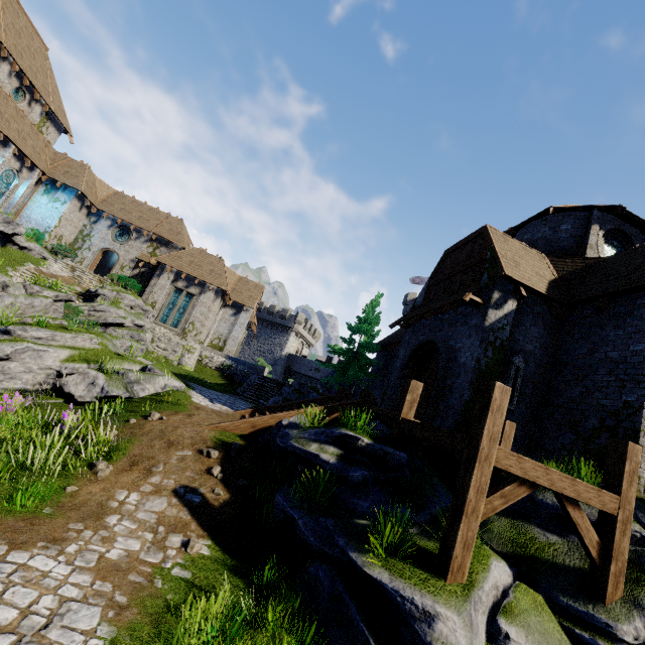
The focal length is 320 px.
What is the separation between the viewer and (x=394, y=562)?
16.9 ft

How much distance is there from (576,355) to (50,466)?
1478 centimetres

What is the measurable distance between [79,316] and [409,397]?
2151 cm

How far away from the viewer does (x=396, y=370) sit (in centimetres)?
1617

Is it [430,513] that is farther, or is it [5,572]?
[430,513]

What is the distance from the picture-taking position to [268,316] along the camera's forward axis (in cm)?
5556

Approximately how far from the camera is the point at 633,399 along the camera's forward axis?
870 cm

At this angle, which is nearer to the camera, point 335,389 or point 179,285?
point 335,389

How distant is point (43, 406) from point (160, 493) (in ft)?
20.8

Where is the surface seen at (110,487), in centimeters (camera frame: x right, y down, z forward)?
(-455, 353, 691)

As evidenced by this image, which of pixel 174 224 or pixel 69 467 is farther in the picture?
pixel 174 224

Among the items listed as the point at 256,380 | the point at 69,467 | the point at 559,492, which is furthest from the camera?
the point at 256,380

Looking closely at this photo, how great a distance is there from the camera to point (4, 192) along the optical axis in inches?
998

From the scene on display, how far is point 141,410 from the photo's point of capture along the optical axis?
10.5 m

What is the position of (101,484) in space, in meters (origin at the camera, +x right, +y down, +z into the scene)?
(-4.75, 3.47, 6.92)

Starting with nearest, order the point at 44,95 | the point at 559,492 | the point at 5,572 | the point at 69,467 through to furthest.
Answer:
the point at 5,572 < the point at 559,492 < the point at 69,467 < the point at 44,95

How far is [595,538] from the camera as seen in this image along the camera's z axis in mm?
5727

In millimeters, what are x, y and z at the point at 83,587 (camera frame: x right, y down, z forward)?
(-3383, 3739, 4559)

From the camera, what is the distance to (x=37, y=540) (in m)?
5.07

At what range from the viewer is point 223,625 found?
4629mm

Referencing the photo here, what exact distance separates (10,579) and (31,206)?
34.2m

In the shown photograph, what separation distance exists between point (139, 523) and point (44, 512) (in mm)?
1579

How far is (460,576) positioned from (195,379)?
20.1 metres
